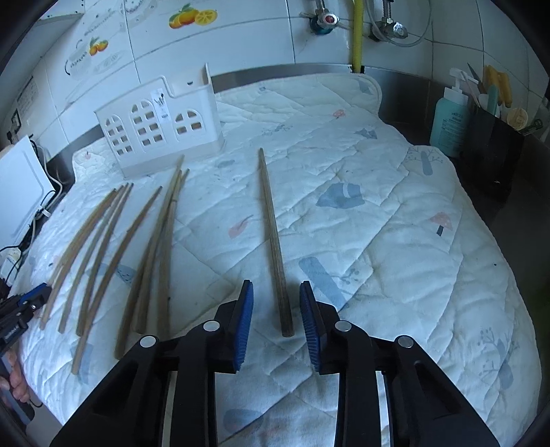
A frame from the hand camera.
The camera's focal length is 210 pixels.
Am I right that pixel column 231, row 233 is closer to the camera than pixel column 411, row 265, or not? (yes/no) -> no
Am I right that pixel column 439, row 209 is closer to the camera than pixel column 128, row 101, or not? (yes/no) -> yes
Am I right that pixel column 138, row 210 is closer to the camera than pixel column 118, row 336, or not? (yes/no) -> no
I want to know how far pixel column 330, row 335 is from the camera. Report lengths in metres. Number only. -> 0.074
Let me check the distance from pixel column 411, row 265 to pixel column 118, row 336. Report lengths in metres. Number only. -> 0.225
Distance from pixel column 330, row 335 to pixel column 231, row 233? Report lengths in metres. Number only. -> 0.121
